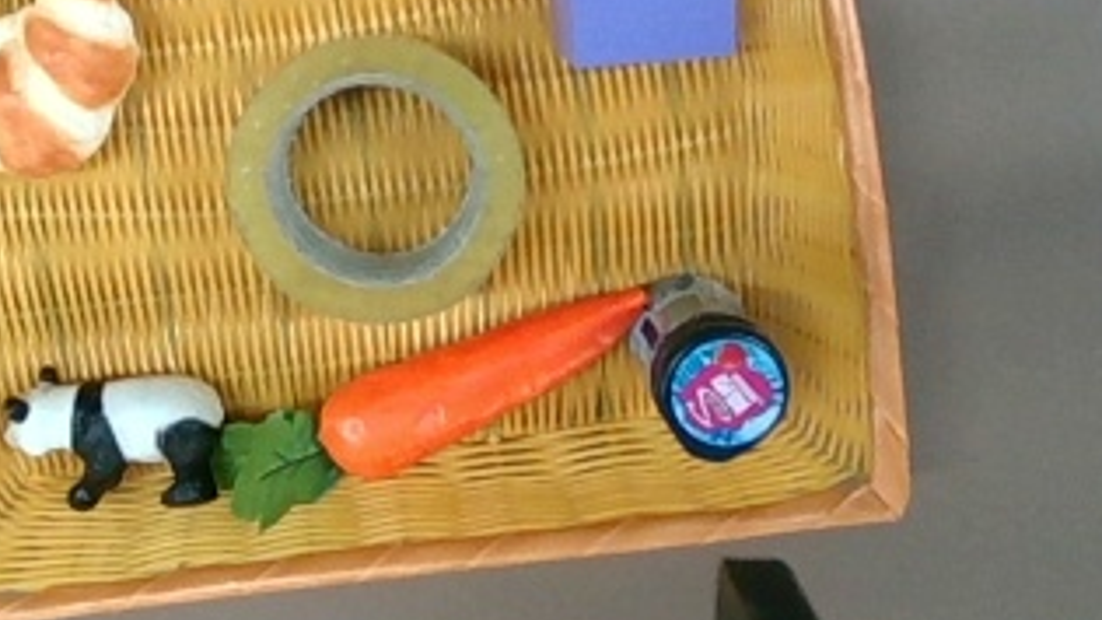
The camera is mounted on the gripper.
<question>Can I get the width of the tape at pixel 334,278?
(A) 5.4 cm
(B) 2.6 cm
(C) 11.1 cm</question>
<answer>(C)</answer>
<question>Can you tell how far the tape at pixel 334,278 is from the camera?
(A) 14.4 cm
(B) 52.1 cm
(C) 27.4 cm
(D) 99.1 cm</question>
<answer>(B)</answer>
